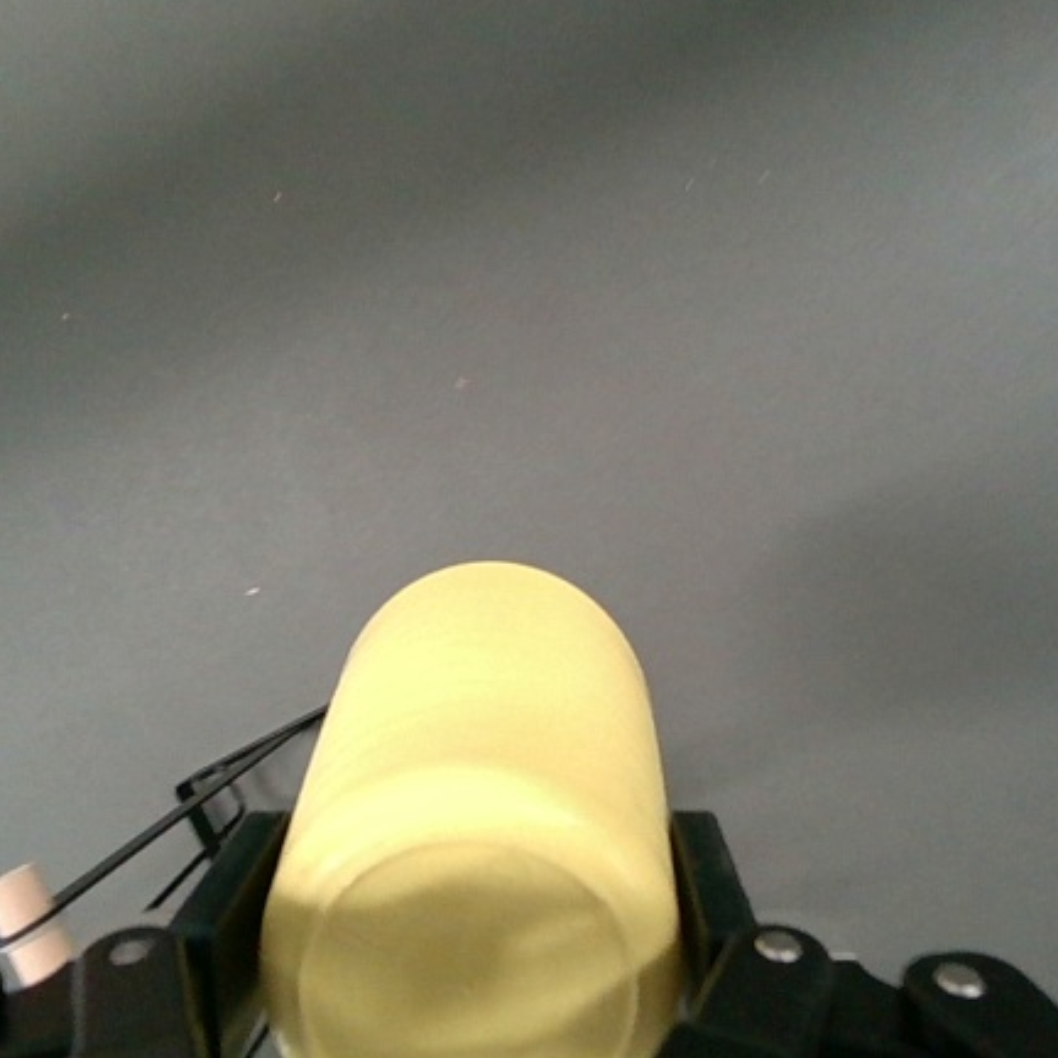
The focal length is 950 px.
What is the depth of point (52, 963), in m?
0.247
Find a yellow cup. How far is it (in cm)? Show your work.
Location: (471, 934)
Endpoints: (287, 841), (667, 841)
Span in the image = 667 − 287 = 380 px
Physical span ≈ 5.2 cm
Distance = focal length × physical span ÷ span in the image = 950 × 5.2 ÷ 380 = 13.0 cm
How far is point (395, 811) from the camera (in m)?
0.121
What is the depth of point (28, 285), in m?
0.424
